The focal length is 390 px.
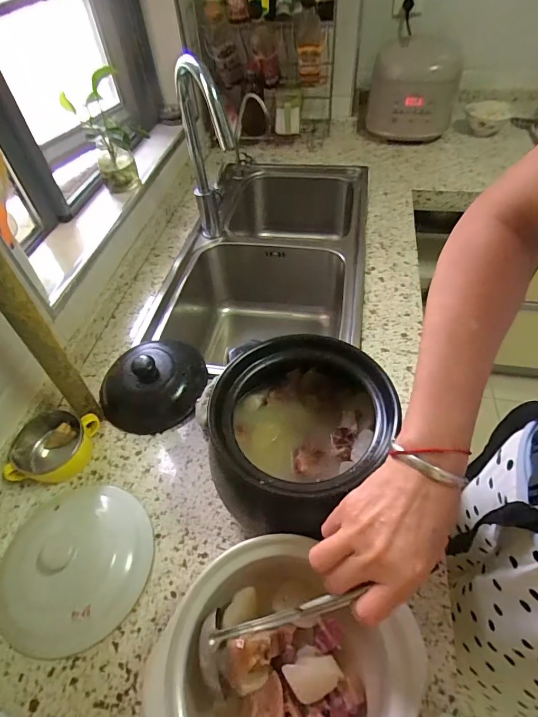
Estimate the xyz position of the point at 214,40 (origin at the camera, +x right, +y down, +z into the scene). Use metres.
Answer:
(-0.128, -0.751, 0.925)

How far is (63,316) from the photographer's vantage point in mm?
659

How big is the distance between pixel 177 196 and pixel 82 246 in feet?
1.015

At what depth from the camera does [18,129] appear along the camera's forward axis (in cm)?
64.0

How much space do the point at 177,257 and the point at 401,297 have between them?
49.0 cm

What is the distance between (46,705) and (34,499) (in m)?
0.232

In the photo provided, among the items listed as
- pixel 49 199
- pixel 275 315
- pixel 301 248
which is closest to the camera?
pixel 49 199

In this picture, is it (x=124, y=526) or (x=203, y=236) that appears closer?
(x=124, y=526)

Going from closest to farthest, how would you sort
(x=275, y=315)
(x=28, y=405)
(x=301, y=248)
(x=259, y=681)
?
(x=259, y=681)
(x=28, y=405)
(x=301, y=248)
(x=275, y=315)

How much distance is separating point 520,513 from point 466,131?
3.891 ft

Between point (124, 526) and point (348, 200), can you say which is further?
point (348, 200)

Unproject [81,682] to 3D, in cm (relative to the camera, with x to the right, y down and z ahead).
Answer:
(-19.7, 34.0, 41.1)

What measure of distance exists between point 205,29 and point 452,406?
1.054 m

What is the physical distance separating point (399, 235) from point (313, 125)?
0.506 metres

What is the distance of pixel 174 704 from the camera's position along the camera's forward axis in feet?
1.091

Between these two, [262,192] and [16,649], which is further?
[262,192]

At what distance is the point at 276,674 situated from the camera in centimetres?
37.0

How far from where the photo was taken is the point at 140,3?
0.920 m

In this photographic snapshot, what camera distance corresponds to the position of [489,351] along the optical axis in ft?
1.008

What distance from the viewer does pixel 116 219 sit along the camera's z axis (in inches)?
33.09

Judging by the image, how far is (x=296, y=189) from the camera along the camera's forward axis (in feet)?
3.643

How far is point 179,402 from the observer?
61.9cm

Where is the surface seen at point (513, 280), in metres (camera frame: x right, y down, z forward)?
(0.195, -0.062, 0.312)
